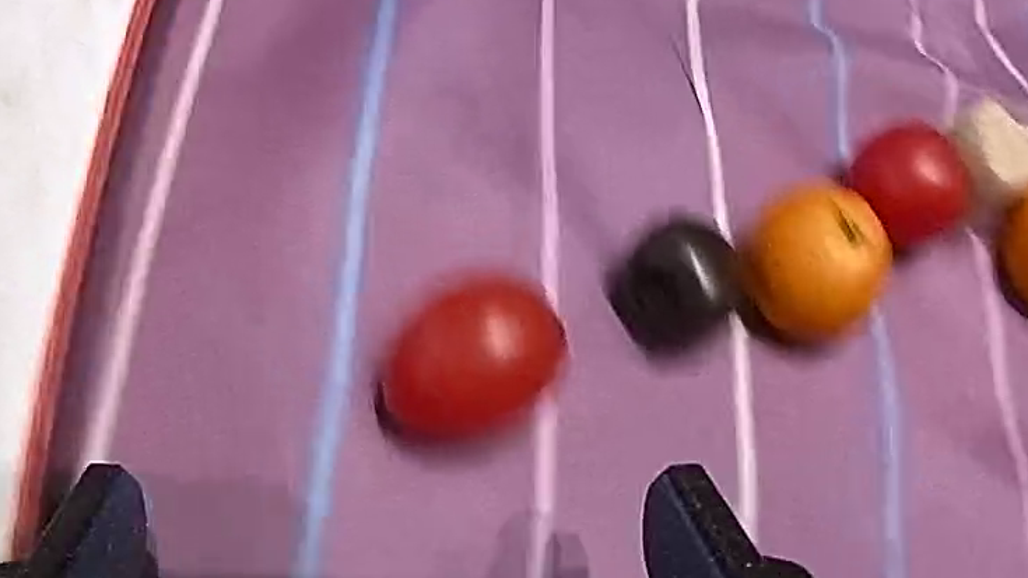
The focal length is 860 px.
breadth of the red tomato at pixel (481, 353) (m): 0.034
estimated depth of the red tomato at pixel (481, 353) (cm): 14.4
